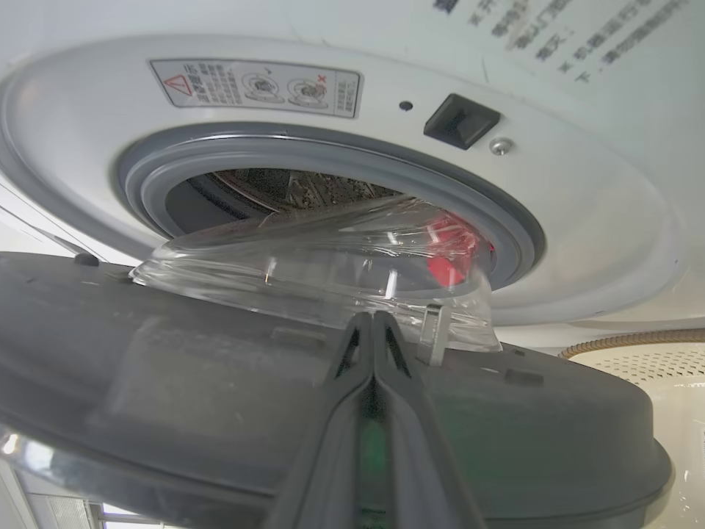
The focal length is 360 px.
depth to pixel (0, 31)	5 inches
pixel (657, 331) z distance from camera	14 inches
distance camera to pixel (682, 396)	16 inches
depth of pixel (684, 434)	16 inches
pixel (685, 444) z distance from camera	16 inches
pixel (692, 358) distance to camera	14 inches
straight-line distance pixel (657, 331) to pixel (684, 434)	7 inches
